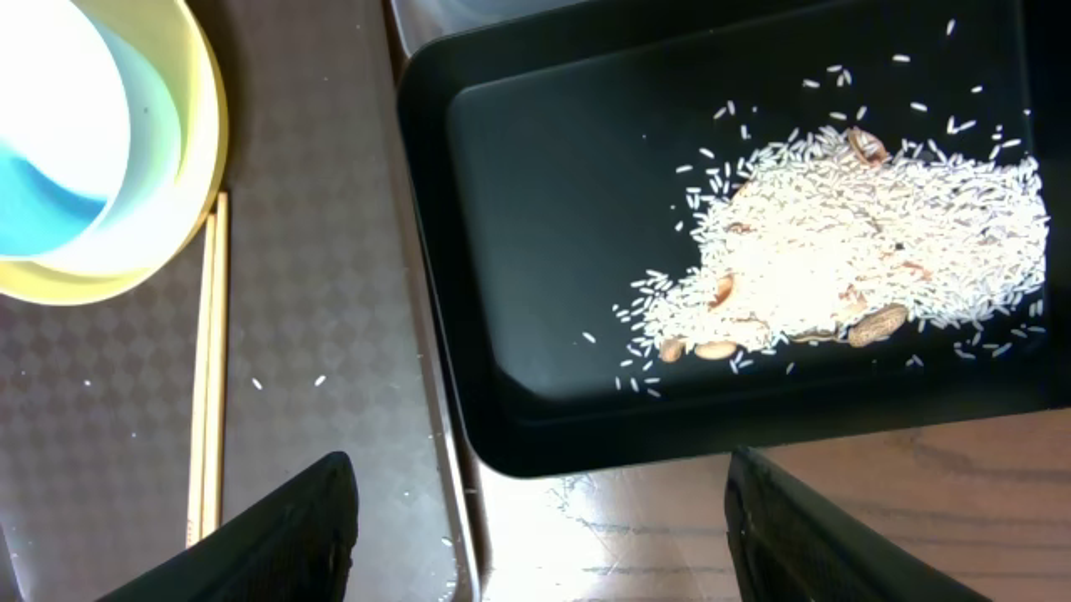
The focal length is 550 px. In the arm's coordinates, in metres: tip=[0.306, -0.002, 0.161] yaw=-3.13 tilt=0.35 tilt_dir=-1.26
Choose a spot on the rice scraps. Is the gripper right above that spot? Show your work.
Rice scraps: at (854, 219)
Spot straight below the gripper: (569, 337)
Error right in the image ≈ 0.127 m
Error up in the image ≈ 0.056 m
Image right, in the arm's axes = (cos(yaw), sin(yaw)) = (cos(-3.13), sin(-3.13)) = (-1.000, -0.012)
Image up, in the arm's axes = (-sin(yaw), cos(yaw)) = (0.012, -1.000)
Move = error right · image right + error up · image up = 0.127 · (-1.000, -0.012) + 0.056 · (0.012, -1.000) = (-0.126, -0.058) m
Goal = tip + move = (0.306, -0.002) + (-0.126, -0.058) = (0.180, -0.060) m
Length of the move = √((-0.126)² + (-0.058)²) = 0.139 m
Lined up (within 0.02 m)? 0.139 ≥ 0.02, so no
